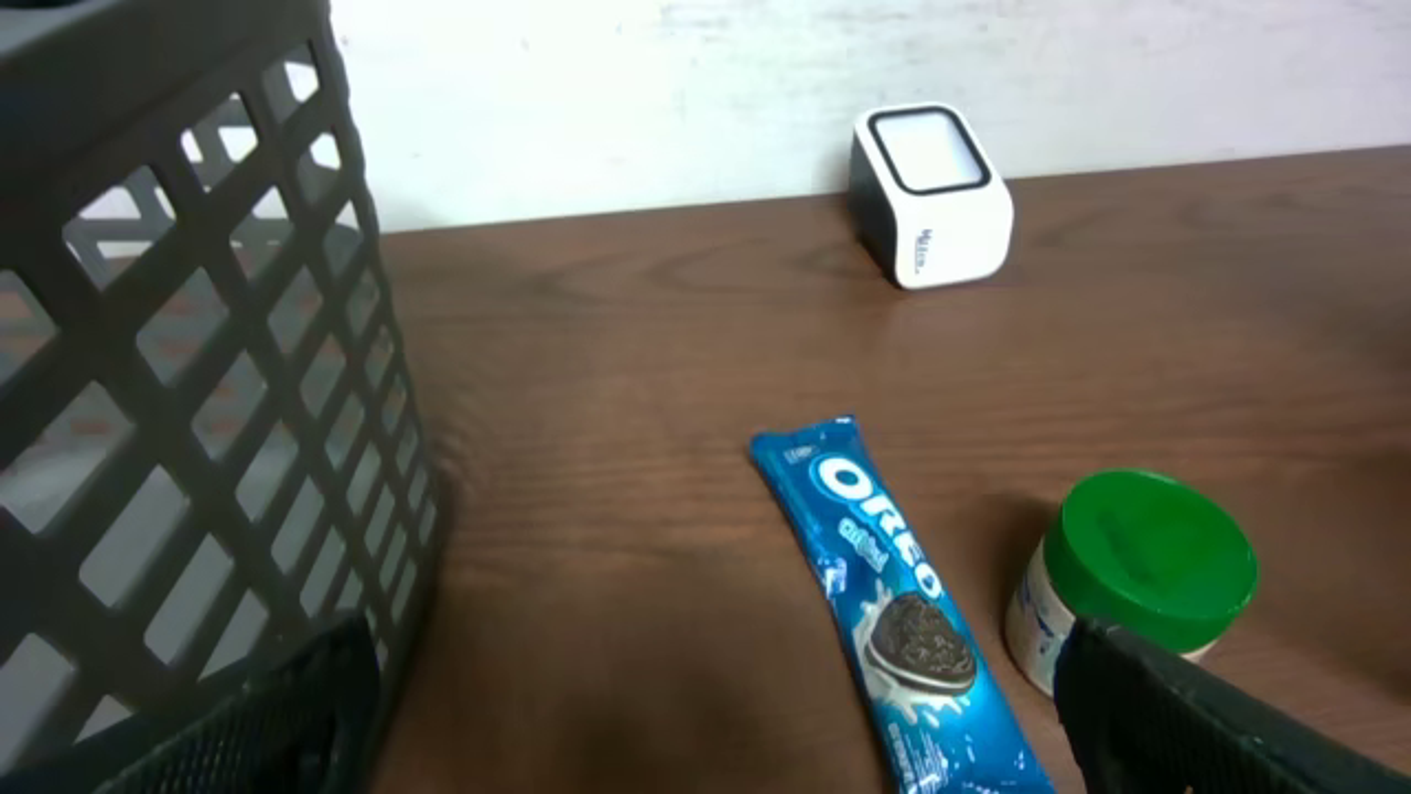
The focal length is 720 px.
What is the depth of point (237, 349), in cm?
17.6
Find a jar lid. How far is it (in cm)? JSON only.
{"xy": [1149, 554], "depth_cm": 25.3}
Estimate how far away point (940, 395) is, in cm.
43.2
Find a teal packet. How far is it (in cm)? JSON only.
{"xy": [942, 717], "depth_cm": 26.8}
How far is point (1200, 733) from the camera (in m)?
0.069
